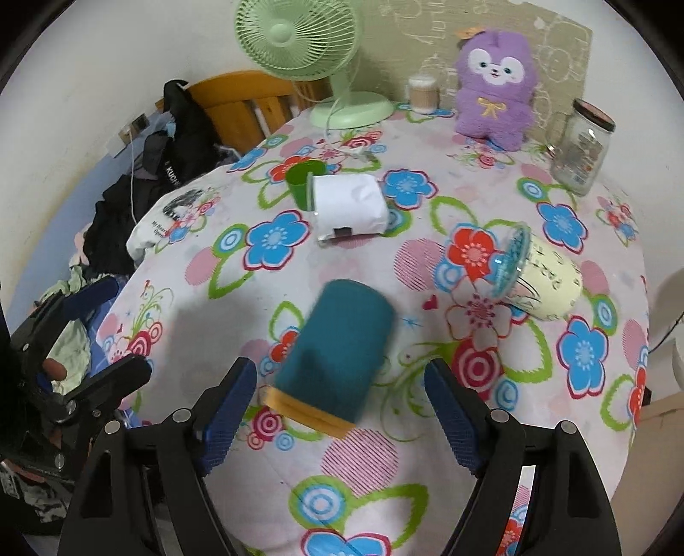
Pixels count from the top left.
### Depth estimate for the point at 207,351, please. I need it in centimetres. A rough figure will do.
24 cm

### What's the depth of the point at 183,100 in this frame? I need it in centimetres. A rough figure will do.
59 cm

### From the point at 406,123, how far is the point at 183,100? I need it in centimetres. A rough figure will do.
77 cm

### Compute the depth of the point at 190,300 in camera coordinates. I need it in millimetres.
282 mm

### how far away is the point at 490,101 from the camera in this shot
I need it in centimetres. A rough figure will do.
27 cm

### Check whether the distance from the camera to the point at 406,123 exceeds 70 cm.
no

